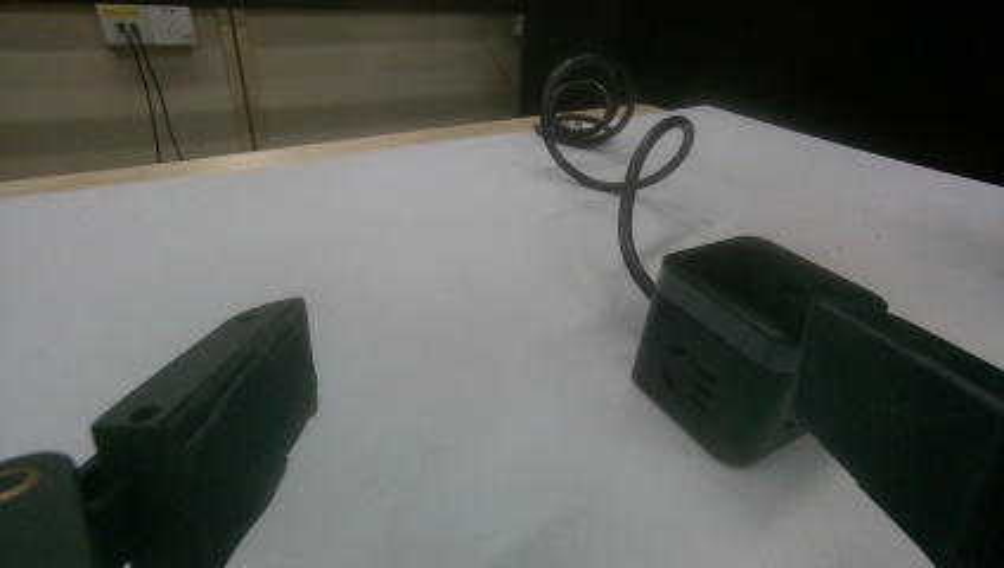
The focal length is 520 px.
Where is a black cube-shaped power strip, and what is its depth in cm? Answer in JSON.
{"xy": [737, 287], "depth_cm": 17.4}
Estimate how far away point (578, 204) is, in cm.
36.8
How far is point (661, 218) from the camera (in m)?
0.359
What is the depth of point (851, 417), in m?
0.080
